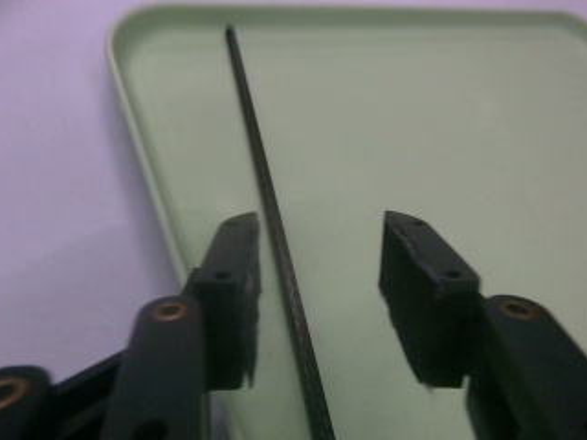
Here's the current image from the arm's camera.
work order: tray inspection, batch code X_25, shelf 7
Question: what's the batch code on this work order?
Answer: X_25

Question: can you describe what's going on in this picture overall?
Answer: a long, thin dark stick lies in a pale green tray with a raised rim. the tray sits on a light purple surface, and two black gripper fingers reach in from the bottom of the view.

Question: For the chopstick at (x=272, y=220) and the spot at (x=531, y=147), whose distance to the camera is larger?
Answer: the spot at (x=531, y=147)

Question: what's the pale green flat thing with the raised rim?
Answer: a tray

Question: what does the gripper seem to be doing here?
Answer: it looks like it's lining up to pick up a thin dark stick.

